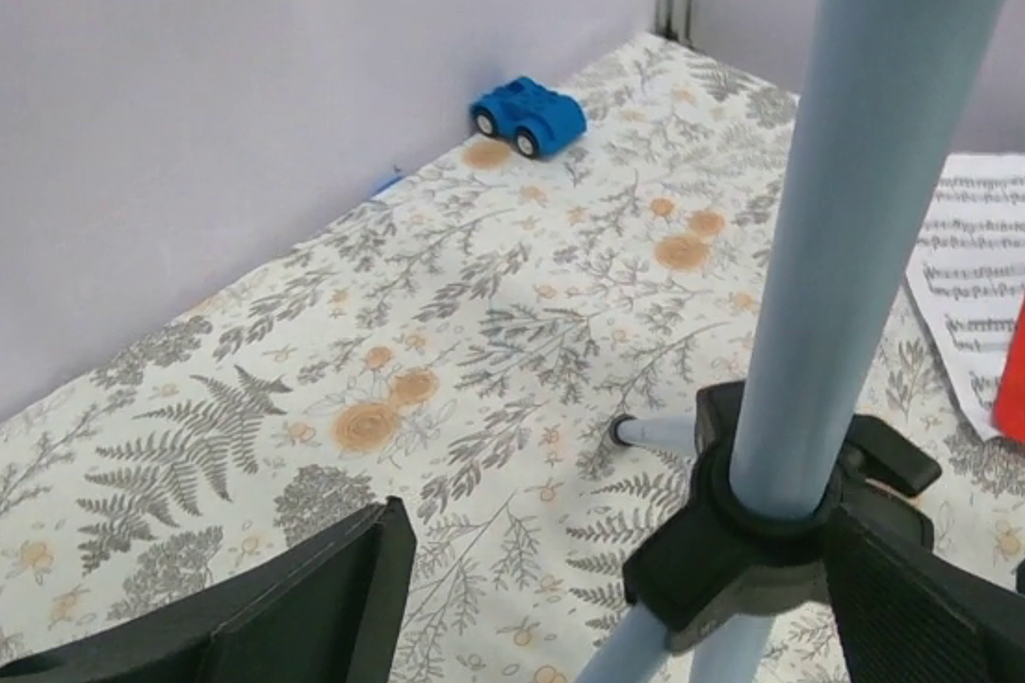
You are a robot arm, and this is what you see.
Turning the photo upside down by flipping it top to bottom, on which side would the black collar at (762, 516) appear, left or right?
Right.
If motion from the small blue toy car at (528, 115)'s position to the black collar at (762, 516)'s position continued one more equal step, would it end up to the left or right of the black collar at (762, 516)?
Right.
